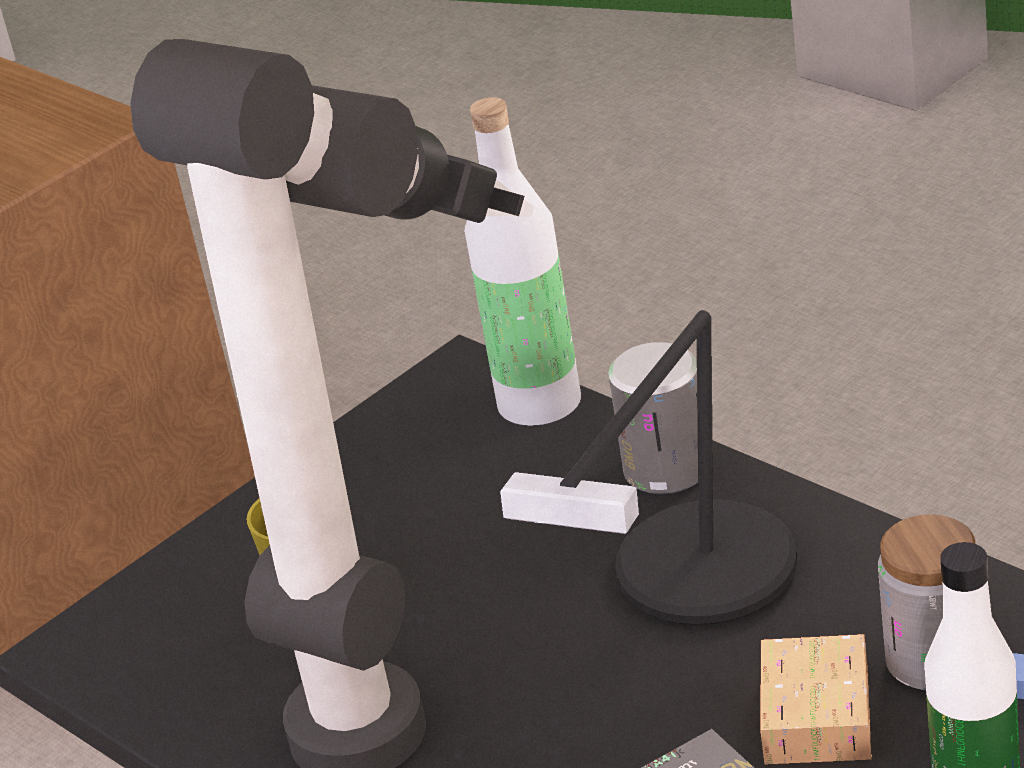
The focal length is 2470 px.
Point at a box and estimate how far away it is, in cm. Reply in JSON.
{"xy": [814, 700], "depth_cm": 179.4}
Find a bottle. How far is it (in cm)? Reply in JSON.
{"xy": [520, 290], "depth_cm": 210.6}
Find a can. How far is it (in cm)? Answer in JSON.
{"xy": [660, 422], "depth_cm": 203.0}
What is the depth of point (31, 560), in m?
3.251
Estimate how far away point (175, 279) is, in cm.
328.1
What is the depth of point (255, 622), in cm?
180.2
